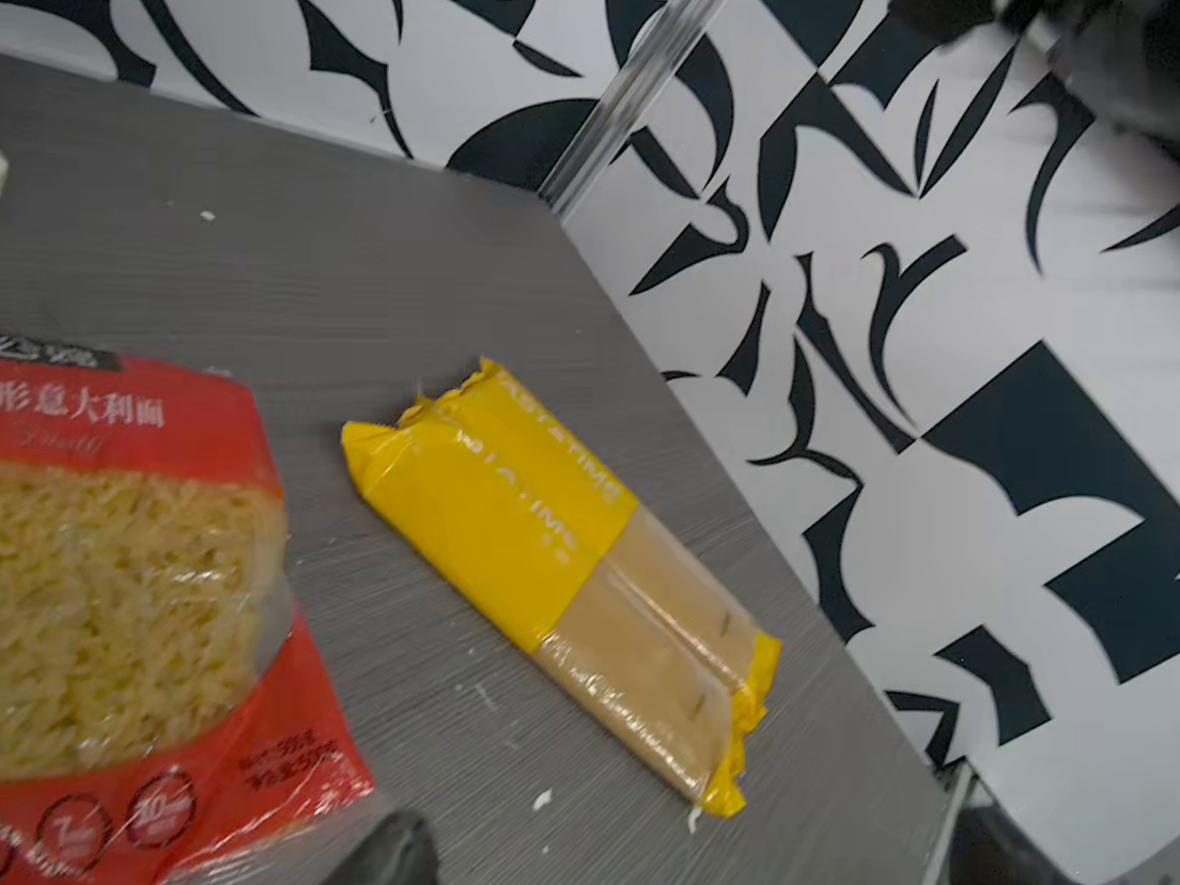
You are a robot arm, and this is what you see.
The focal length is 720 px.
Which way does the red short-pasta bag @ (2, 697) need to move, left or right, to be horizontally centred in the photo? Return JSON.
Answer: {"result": "right"}
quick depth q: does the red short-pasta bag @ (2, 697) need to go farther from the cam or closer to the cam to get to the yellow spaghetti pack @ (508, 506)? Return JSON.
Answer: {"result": "farther"}
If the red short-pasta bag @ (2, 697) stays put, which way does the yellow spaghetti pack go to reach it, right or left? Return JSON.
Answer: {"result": "left"}
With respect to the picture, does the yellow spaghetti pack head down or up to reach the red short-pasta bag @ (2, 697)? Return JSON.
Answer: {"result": "down"}
